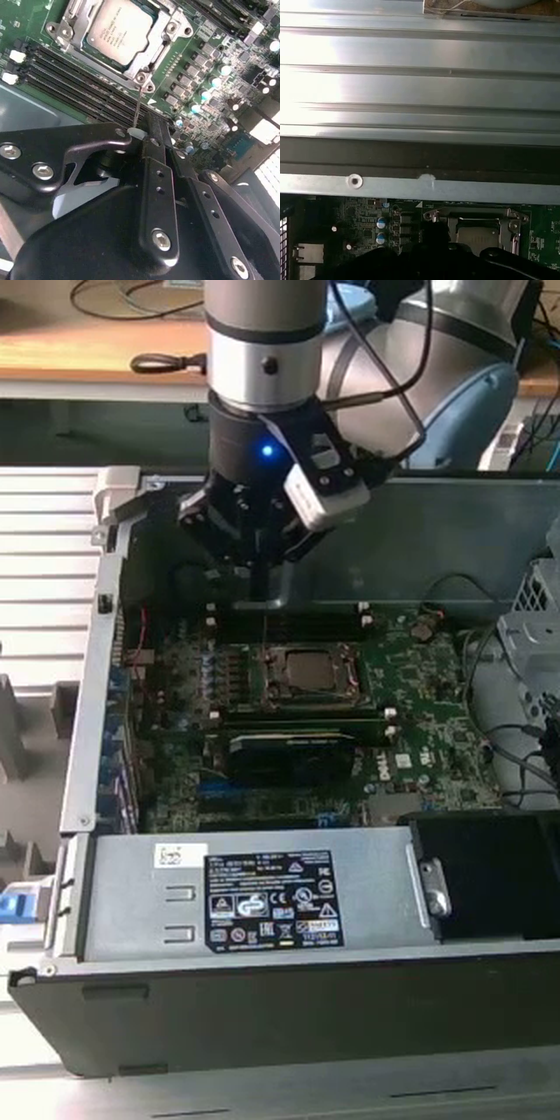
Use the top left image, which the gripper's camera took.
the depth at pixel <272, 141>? 20.8 cm.
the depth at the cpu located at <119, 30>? 18.1 cm.
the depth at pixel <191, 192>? 9.2 cm.
